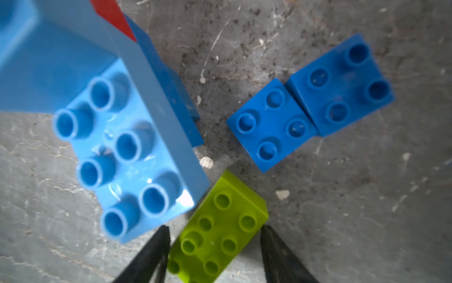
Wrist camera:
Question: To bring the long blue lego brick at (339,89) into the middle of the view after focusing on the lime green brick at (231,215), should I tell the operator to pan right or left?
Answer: right

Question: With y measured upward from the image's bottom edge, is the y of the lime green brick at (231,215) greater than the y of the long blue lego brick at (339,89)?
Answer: no

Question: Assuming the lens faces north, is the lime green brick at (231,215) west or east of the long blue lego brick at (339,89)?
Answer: west

